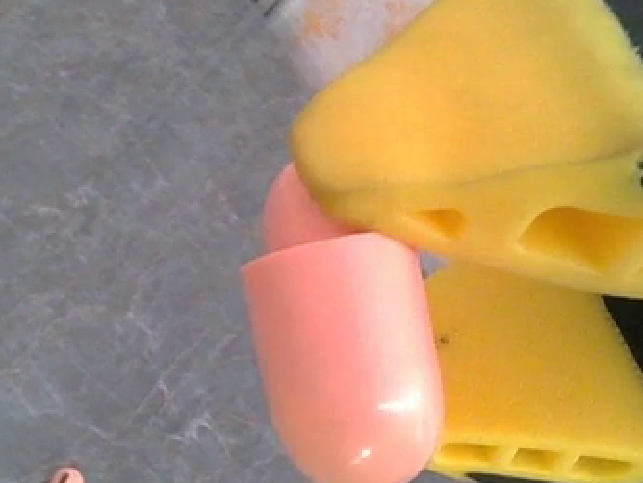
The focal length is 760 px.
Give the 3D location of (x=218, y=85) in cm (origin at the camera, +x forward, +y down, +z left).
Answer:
(63.8, -12.9, 8.7)

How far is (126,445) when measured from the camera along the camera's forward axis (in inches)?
14.67

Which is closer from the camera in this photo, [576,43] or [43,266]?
[576,43]

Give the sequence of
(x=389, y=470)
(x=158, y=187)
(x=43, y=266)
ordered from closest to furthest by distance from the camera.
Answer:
(x=389, y=470), (x=43, y=266), (x=158, y=187)

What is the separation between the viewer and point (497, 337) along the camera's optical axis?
0.465ft

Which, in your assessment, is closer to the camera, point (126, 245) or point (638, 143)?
point (638, 143)

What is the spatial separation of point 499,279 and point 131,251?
339 mm

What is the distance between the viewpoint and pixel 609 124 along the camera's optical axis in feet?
0.25

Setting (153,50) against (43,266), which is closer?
(43,266)

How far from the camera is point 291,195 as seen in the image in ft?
0.33

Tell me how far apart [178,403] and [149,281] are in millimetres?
80

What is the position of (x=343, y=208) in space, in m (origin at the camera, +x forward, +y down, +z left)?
(0.091, -0.004, -0.002)

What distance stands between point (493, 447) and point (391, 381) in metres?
0.05

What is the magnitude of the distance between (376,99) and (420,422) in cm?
4.0

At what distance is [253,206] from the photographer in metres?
0.57

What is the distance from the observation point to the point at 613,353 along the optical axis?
142 mm

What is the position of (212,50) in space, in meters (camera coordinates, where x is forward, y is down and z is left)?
(0.664, -0.163, 0.095)

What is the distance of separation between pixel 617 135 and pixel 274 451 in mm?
400

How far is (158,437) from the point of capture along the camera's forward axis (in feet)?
1.28

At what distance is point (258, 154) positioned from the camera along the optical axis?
0.62 metres

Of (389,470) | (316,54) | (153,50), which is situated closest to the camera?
(389,470)

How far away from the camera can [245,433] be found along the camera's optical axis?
0.44m

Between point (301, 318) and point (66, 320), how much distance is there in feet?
1.07
